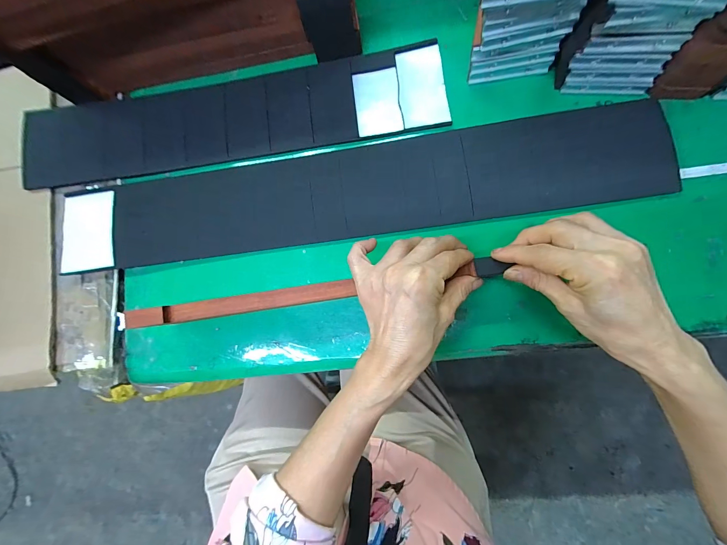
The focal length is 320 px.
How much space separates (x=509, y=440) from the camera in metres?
0.926

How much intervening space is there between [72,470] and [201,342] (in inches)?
47.79

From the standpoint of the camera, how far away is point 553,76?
330 mm

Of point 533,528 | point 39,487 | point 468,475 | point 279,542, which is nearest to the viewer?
point 279,542

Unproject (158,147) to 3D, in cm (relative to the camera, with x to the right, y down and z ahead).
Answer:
(-23.5, -14.3, 36.5)

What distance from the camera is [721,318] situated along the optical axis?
0.294 meters

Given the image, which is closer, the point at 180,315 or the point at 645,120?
the point at 180,315

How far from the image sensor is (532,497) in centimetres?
88.9

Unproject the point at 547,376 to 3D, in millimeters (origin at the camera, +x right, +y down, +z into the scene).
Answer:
(533, 301, 921)

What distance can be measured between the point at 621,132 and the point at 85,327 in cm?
60.1

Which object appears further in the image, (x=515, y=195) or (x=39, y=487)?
(x=39, y=487)

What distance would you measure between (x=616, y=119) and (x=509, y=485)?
3.168ft

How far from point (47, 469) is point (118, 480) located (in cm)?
27.6

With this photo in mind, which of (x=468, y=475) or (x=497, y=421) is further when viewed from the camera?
(x=497, y=421)

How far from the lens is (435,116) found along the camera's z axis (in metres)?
0.340

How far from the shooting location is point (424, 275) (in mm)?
224

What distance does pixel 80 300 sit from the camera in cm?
35.7

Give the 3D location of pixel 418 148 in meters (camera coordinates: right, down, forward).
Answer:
(0.058, -0.130, 0.334)

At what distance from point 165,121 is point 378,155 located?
0.820 ft

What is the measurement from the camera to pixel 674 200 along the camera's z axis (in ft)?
1.008

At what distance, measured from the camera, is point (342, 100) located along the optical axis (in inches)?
13.85

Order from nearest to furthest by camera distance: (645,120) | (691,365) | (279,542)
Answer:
(691,365)
(279,542)
(645,120)

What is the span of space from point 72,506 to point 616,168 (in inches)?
64.71
